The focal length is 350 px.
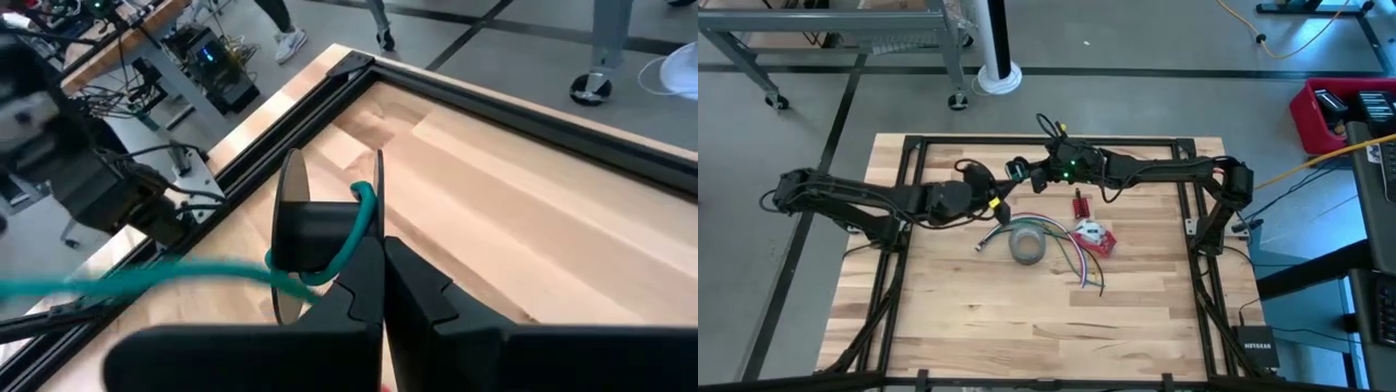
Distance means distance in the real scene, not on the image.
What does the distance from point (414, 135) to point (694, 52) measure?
4.278 feet

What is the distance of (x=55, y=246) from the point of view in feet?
6.653

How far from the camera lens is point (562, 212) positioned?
0.293 metres

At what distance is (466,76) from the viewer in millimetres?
1622

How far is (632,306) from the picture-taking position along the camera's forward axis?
0.236 m

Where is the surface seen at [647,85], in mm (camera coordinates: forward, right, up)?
(1202, 1037, 370)

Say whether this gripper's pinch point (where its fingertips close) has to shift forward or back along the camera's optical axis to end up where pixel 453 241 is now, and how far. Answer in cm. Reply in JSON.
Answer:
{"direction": "forward", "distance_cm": 21.2}

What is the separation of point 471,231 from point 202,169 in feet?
1.376

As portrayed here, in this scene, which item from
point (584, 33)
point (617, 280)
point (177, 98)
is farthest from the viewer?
point (177, 98)

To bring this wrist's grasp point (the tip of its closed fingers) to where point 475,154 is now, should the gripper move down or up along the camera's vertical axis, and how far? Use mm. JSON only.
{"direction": "up", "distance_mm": 59}

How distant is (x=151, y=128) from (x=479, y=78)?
2539 millimetres

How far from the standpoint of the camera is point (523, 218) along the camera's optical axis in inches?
12.03

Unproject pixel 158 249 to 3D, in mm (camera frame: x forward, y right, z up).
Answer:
(492, -266, -79)

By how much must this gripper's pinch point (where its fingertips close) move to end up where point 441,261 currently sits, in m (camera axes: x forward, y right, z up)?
(0.207, 0.074, -0.043)

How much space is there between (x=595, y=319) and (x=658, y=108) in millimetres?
1292

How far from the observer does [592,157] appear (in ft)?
1.003

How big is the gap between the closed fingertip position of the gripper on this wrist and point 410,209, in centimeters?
26.1

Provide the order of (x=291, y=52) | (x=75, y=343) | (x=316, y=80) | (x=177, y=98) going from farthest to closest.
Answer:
(x=177, y=98), (x=291, y=52), (x=316, y=80), (x=75, y=343)

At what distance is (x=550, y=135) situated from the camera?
331 mm

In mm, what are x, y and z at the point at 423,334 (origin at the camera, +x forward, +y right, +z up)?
(63, 14, -25)

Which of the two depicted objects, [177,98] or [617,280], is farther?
[177,98]

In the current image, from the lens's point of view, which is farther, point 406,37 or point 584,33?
point 406,37

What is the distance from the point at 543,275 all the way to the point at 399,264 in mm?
239

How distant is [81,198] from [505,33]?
72.81 inches

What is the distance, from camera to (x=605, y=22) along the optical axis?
101.8cm

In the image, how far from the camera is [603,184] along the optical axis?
0.952 feet
